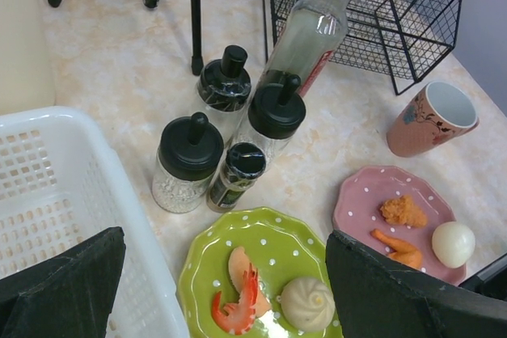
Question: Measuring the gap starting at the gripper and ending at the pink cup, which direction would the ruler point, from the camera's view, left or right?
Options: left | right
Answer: right

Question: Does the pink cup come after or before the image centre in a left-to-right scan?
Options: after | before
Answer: after

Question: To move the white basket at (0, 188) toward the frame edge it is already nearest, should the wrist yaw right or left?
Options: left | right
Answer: right

